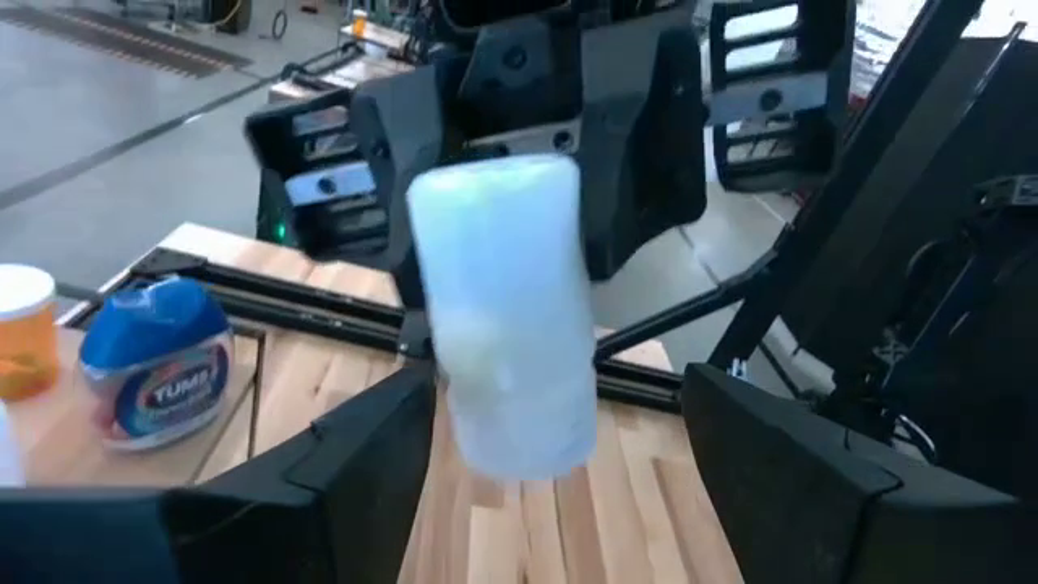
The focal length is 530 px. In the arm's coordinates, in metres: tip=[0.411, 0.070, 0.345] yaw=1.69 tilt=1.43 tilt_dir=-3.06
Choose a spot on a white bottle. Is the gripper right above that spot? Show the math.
White bottle: at (495, 208)
Spot straight below the gripper: (570, 387)
Error right in the picture ≈ -0.025 m
Error up in the picture ≈ 0.006 m
Picture right, in the arm's axes = (cos(yaw), sin(yaw)) = (cos(1.69), sin(1.69)) = (-0.119, 0.993)
Picture up, in the arm's axes = (-sin(yaw), cos(yaw)) = (-0.993, -0.119)
Move = error right * picture right + error up * picture up = -0.025 * (-0.119, 0.993) + 0.006 * (-0.993, -0.119) = (-0.003, -0.026) m
Target = tip + move = (0.411, 0.070) + (-0.003, -0.026) = (0.408, 0.044) m
Distance to move = sqrt((-0.003)^2 + (-0.026)^2) = 0.026 m
Lined up (within 0.02 m)? 0.026 >= 0.02, so no
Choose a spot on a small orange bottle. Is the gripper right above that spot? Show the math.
Small orange bottle: at (30, 365)
Spot straight below the gripper: (570, 387)
Error right in the picture ≈ -0.249 m
Error up in the picture ≈ 0.154 m
Picture right, in the arm's axes = (cos(yaw), sin(yaw)) = (cos(1.69), sin(1.69)) = (-0.119, 0.993)
Picture up, in the arm's axes = (-sin(yaw), cos(yaw)) = (-0.993, -0.119)
Move = error right * picture right + error up * picture up = -0.249 * (-0.119, 0.993) + 0.154 * (-0.993, -0.119) = (-0.123, -0.266) m
Target = tip + move = (0.411, 0.070) + (-0.123, -0.266) = (0.288, -0.196) m
Distance to move = sqrt((-0.123)^2 + (-0.266)^2) = 0.293 m
Lined up (within 0.02 m)? 0.293 >= 0.02, so no
